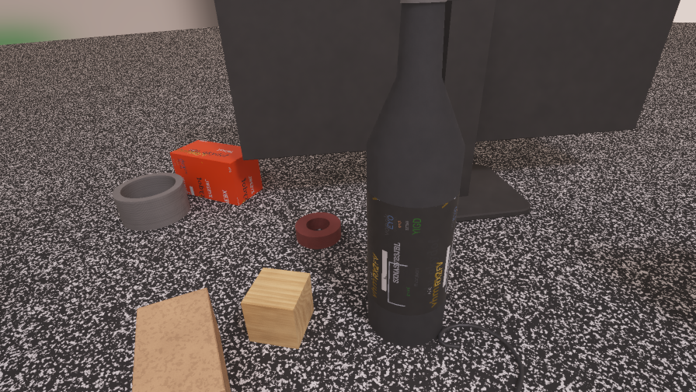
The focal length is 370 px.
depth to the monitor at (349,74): 487 mm.
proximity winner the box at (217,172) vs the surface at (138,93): The box at (217,172).
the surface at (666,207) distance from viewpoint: 544 mm.
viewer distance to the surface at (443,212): 280 mm.
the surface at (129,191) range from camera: 565 mm.
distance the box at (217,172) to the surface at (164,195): 84 mm.
